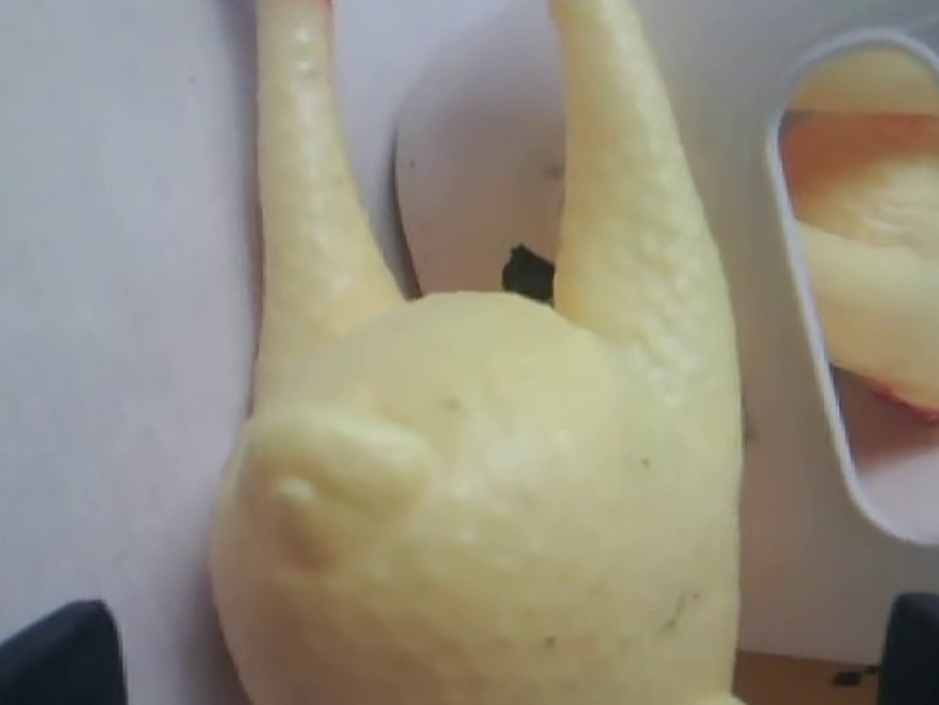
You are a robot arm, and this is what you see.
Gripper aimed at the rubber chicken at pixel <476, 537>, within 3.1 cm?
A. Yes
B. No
A

